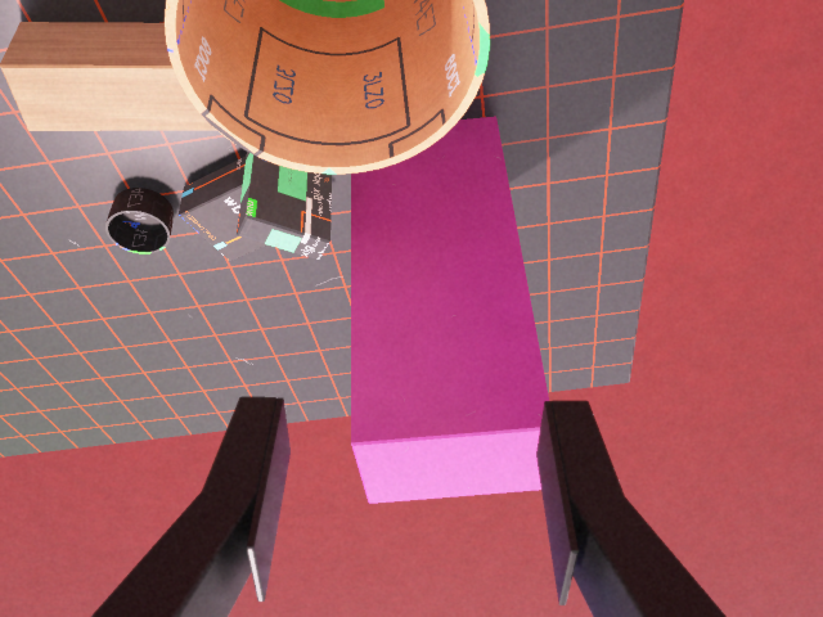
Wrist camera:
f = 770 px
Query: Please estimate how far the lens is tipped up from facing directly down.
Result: 52°
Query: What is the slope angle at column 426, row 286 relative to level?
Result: 90°
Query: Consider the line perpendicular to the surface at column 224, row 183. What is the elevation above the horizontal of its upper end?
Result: 0°
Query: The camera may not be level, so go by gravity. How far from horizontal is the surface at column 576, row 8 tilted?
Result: 0°
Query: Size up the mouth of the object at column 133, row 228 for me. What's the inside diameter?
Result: 29 millimetres
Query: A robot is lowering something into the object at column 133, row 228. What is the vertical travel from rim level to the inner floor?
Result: 15 millimetres
